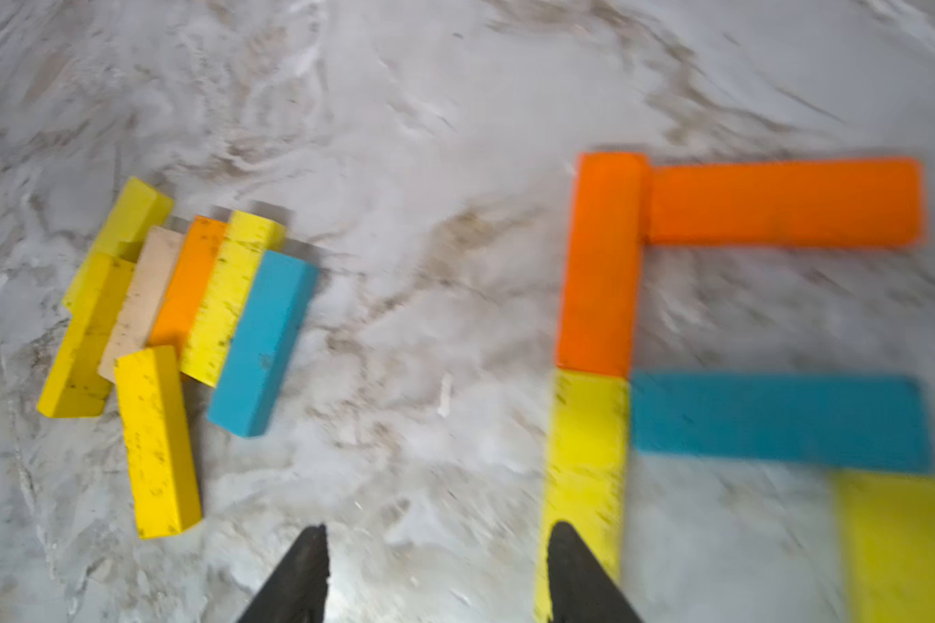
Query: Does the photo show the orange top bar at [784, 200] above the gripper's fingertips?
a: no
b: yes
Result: b
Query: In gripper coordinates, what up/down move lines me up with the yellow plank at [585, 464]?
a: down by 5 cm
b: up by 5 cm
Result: a
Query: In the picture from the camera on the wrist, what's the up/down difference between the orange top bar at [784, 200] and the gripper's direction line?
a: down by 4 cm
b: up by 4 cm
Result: b
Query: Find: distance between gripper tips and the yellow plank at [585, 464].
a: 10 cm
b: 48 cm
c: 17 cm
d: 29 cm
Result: a
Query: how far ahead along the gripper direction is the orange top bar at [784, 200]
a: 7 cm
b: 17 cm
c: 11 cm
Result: c
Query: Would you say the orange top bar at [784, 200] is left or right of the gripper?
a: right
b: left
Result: a
